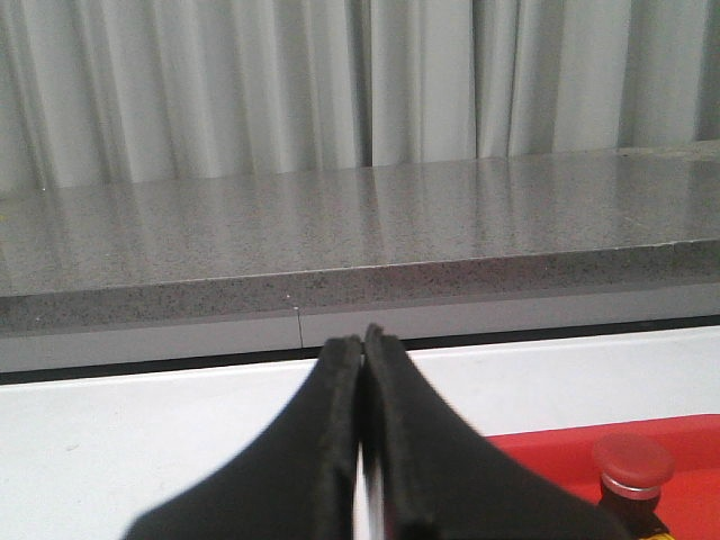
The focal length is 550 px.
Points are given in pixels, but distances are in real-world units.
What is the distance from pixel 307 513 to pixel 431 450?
0.020m

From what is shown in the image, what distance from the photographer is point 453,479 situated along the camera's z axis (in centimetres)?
6.7

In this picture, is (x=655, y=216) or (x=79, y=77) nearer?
(x=655, y=216)

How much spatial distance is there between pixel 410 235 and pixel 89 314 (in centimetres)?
34.8

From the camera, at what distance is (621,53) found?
100.8cm

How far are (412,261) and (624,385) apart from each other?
0.719ft

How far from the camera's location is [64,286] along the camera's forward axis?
0.552 metres

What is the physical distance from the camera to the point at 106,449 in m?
0.456

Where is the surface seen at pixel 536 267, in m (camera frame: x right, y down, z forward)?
(0.175, 0.022, 0.552)

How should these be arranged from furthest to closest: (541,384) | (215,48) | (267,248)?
(215,48)
(267,248)
(541,384)

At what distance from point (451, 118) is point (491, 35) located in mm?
158

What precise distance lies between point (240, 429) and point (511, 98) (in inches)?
32.17

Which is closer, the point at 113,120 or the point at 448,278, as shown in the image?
the point at 448,278

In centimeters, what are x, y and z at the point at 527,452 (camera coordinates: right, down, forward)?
(11.3, 14.1, 37.8)

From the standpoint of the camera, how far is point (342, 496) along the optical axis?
0.071 metres

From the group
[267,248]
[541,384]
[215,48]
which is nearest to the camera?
[541,384]

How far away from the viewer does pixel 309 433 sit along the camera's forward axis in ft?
0.262

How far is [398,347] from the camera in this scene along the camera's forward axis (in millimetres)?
114

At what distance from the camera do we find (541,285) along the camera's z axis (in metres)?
0.559

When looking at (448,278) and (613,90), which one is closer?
(448,278)

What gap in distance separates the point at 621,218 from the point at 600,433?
331 mm

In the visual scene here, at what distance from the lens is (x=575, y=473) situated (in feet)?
1.235

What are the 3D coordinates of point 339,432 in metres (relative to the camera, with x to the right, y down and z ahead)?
(-0.003, 0.028, 0.081)
